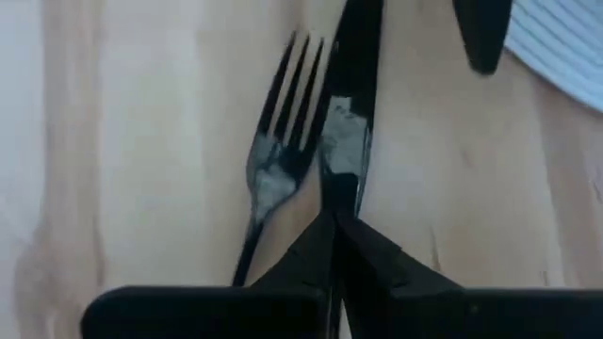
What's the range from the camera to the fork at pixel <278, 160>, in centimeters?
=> 11.9 cm
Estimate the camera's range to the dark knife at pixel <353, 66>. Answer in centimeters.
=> 12.2 cm
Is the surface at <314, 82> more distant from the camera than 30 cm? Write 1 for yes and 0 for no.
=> 0
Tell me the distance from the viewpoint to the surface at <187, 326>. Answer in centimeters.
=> 3.6 cm
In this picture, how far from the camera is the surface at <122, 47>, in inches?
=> 4.8 in
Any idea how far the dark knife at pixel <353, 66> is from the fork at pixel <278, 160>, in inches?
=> 1.9 in
